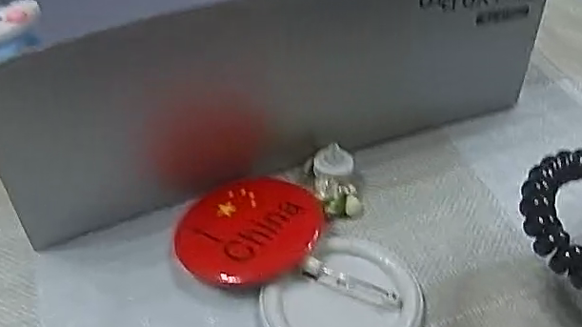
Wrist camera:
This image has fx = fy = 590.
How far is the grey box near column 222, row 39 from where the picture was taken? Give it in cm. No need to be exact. It's about 14 centimetres away.
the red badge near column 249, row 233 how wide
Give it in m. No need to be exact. 0.04 metres wide.
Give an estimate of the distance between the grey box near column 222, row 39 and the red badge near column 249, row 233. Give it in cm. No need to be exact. 5 centimetres
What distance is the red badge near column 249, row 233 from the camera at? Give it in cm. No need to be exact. That's 16 centimetres.
